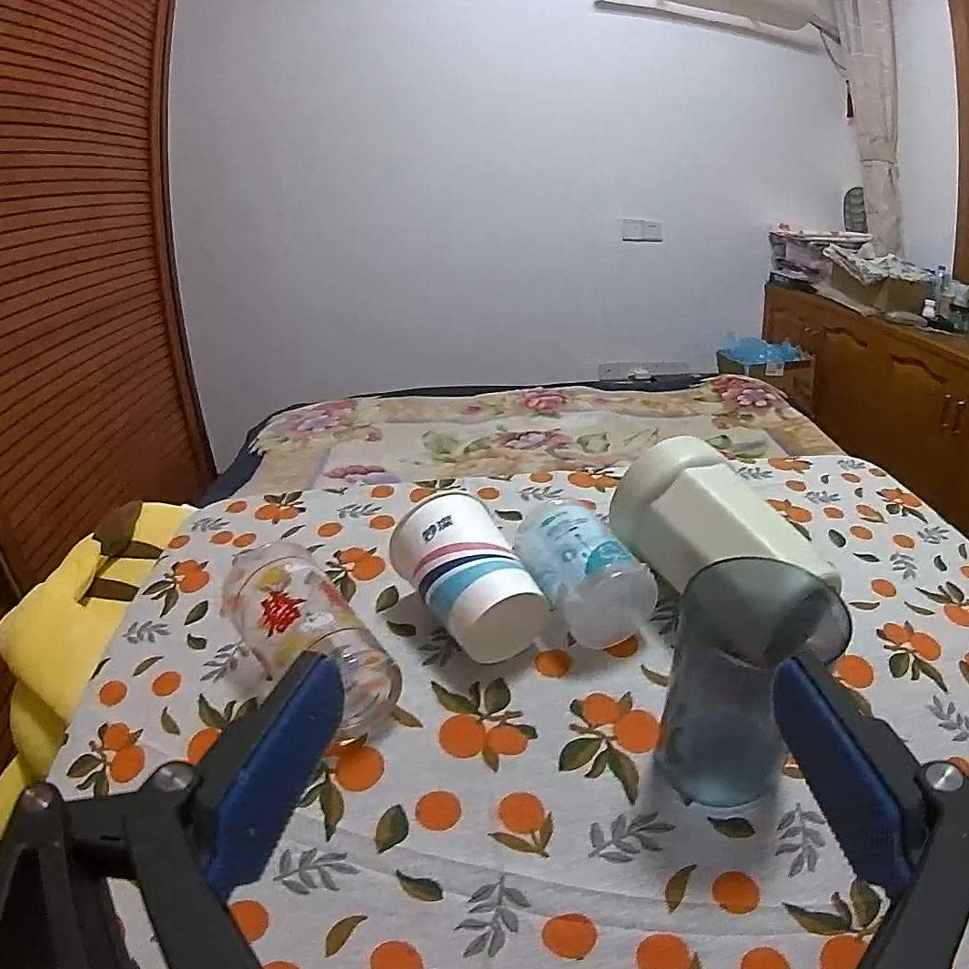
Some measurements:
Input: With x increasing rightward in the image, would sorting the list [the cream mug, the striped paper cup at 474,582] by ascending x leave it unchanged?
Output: no
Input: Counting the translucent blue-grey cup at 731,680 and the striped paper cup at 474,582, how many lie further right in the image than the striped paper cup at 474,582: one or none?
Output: one
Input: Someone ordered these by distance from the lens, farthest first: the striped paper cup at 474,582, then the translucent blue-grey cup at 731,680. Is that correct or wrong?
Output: correct
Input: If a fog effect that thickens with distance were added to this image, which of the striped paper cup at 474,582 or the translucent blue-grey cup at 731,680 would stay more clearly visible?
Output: the translucent blue-grey cup
